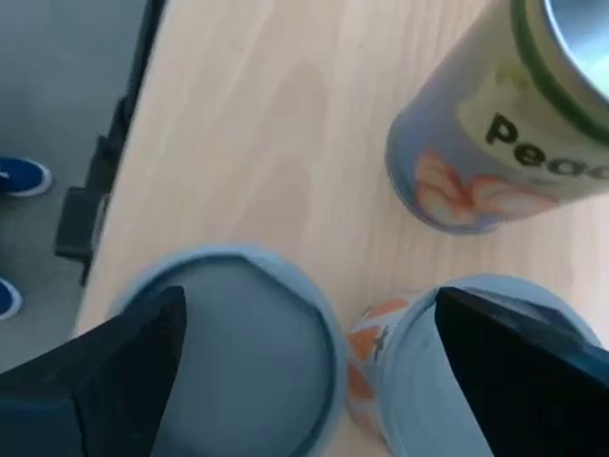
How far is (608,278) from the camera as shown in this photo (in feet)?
1.152

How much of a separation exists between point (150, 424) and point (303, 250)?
9.9cm

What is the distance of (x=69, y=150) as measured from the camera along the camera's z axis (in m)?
1.143

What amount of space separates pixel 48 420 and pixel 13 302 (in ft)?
4.001

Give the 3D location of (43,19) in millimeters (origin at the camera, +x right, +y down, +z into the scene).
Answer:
(-804, -644, 1208)

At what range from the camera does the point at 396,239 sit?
0.177 meters

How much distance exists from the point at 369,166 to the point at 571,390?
0.125 meters

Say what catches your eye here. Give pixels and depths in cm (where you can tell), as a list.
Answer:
- grey-topped can (237, 343)
- tall peach can (536, 121): 10.0 cm

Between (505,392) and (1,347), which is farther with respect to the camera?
(1,347)

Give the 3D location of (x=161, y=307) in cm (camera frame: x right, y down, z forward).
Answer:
(-3.1, 1.7, 8.7)

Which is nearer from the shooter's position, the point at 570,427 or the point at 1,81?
the point at 570,427

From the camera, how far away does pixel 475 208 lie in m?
0.148

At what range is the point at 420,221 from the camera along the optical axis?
7.08 inches

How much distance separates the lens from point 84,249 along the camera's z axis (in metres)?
0.247

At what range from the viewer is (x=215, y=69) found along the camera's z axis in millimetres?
178

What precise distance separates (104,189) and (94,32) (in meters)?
1.233

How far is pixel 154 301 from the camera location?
0.299ft

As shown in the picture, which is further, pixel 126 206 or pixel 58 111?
pixel 58 111
